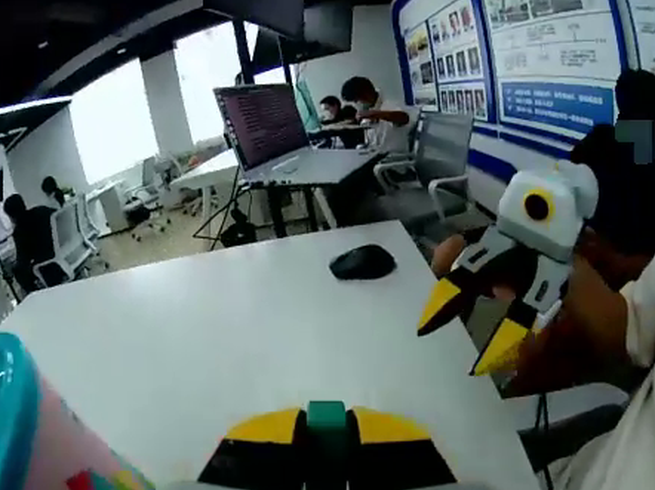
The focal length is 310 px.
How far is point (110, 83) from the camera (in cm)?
344.3
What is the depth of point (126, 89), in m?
3.549
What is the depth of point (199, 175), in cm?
190.5
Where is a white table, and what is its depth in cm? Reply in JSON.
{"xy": [209, 329], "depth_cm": 42.8}
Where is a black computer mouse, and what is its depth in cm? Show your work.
Position in the image: (362, 262)
Opposite edges: (331, 262), (396, 262)
Span in pixels = 396 - 331 = 65 px
True span ~ 10.3 cm
Distance from the camera = focal length * true span / span in pixels = 310 * 10.3 / 65 = 49.1 cm
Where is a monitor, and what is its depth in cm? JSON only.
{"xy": [261, 125], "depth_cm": 75.1}
